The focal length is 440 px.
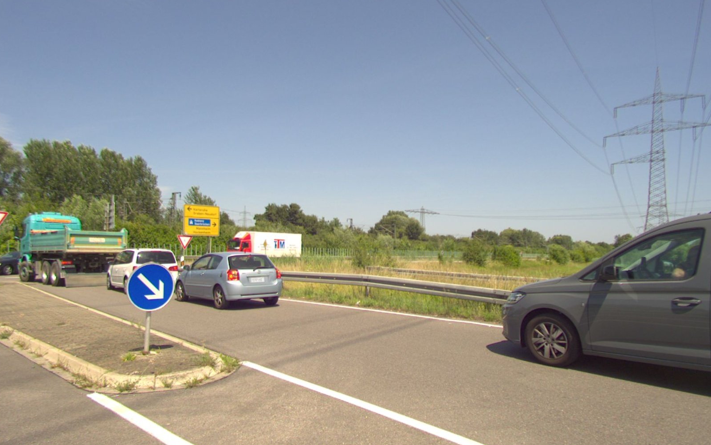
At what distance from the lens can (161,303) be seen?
12.8 metres

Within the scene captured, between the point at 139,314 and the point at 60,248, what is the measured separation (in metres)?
10.9

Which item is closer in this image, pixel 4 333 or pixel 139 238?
pixel 4 333

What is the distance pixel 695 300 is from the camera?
14.7 ft

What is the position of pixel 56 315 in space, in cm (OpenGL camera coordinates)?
(-638, -194, -911)

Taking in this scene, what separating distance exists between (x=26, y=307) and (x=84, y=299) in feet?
10.2

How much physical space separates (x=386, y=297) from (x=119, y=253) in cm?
1072

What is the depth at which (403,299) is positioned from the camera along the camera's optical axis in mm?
11892

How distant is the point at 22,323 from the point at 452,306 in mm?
8741

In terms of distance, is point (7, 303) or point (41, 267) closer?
point (7, 303)

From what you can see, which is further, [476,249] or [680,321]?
[476,249]

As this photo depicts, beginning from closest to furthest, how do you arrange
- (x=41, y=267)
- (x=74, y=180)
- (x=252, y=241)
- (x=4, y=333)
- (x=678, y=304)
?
(x=678, y=304)
(x=4, y=333)
(x=41, y=267)
(x=252, y=241)
(x=74, y=180)

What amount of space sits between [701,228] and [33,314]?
1165cm

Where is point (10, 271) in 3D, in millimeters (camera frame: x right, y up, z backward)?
(-21312, -2948, -26269)

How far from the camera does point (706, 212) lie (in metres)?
4.62

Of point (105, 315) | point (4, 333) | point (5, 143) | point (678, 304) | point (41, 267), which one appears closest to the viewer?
point (678, 304)

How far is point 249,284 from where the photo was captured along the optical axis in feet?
35.6

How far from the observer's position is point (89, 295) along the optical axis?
15444 mm

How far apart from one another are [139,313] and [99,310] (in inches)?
72.8

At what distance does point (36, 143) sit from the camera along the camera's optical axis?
243ft

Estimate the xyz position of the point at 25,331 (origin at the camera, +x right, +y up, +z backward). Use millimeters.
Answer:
(-5697, -1835, -7318)

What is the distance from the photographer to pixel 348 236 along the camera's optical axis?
262ft

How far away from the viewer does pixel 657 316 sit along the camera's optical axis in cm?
462
